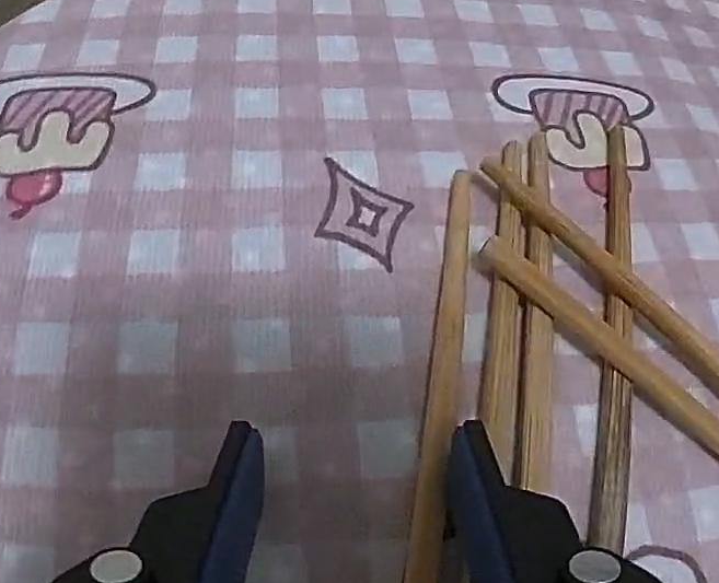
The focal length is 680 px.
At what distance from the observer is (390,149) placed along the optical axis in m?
0.172

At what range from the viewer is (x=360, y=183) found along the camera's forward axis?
0.542ft

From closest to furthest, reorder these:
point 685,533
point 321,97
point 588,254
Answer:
point 685,533 < point 588,254 < point 321,97

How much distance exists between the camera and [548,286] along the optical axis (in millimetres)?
148

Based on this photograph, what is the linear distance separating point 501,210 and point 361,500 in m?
0.079

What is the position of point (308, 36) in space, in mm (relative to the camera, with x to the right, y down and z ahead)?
(-15, -76, 193)

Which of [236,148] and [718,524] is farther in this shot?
[236,148]

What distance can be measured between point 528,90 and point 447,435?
11.2 cm

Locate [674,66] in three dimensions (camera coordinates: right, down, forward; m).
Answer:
(0.111, -0.079, 0.211)

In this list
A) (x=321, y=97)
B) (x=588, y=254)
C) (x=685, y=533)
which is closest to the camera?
(x=685, y=533)

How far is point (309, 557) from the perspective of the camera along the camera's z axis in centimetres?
11.8

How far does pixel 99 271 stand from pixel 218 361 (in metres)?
0.035

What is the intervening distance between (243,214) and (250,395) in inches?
1.77

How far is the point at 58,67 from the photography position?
17.5 cm

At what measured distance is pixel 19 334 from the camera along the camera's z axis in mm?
132

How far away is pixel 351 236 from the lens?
0.156 meters

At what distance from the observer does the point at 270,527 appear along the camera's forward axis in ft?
0.394

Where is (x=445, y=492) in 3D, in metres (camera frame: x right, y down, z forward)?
(0.016, 0.038, 0.122)

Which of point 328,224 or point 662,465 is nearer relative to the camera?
point 662,465

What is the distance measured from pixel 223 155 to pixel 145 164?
2.0 cm

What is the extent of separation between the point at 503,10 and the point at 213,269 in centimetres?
13.8

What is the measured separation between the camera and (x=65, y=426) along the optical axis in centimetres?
12.4

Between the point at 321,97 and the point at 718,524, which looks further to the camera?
the point at 321,97
